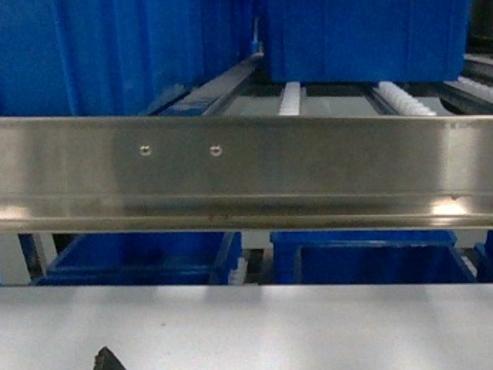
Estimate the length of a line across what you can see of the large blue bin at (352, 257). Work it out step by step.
True size ≈ 40.3 cm
Opposite edges: (274, 257), (460, 257)
Size in the image = 460 − 274 = 186 px
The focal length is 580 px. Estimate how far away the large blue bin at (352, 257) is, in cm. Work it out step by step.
Distance from the camera = focal length × true size ÷ size in the image = 580 × 40.3 ÷ 186 = 125.7 cm
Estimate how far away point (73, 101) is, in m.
0.461
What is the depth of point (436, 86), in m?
0.991
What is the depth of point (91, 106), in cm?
47.4
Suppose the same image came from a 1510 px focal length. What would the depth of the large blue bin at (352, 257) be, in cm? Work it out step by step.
Distance from the camera = focal length × true size ÷ size in the image = 1510 × 40.3 ÷ 186 = 327.2 cm
